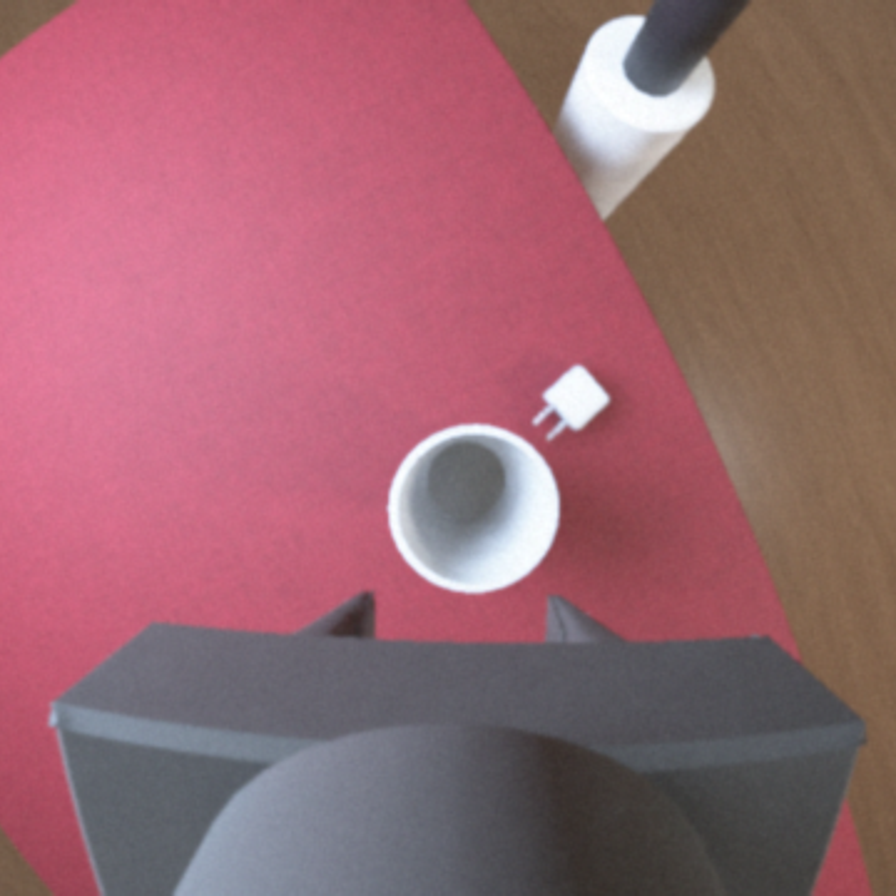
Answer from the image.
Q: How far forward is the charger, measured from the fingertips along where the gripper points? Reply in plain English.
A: The charger: 10.1 in.
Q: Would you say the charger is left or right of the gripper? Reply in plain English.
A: Pretty sure it's right.
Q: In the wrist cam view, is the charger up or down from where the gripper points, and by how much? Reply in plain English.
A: Roughly 1.7 in up.
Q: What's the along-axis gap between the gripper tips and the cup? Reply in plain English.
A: Roughly 10.7 in.
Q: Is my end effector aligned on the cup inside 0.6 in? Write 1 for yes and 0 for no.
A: 0
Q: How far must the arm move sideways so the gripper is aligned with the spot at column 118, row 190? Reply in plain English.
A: 9.5 in to the left or so.
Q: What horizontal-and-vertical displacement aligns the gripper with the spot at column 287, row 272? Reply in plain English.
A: I'd say 4.5 in to the left and 4.9 in up.
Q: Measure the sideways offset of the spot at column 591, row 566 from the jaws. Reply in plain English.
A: My estimate is 3.3 in to the right.
